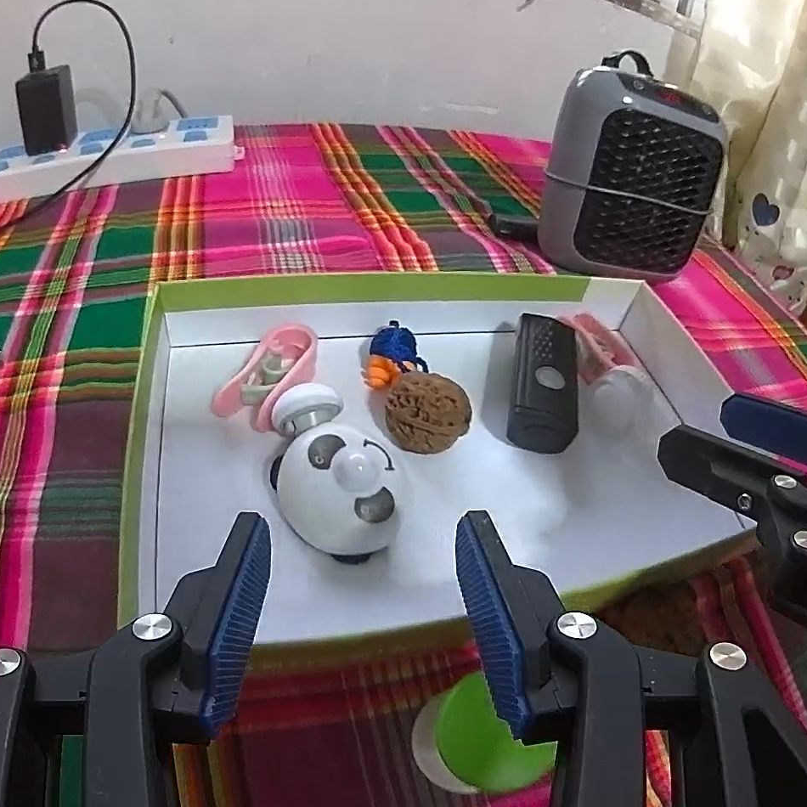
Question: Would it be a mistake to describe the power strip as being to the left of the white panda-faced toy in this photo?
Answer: no

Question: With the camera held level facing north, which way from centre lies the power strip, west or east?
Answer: west

